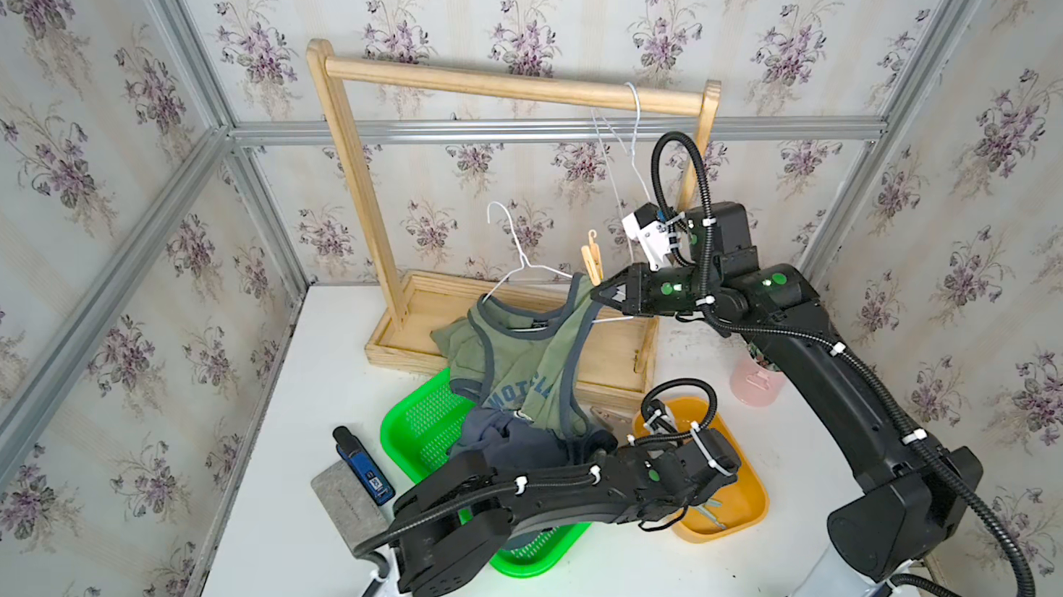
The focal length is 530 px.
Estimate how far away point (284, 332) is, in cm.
119.5
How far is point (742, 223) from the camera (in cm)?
58.6
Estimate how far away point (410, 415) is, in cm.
92.7
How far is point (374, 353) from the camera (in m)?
1.053
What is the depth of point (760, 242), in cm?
120.8
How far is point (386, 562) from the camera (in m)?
0.524
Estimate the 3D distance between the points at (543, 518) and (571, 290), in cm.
36.6
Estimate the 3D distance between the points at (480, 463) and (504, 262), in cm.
78.1
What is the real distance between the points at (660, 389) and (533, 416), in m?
0.212
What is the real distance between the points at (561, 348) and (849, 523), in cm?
43.1
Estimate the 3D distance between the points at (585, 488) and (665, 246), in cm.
32.8
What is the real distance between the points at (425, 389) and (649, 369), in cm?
42.4
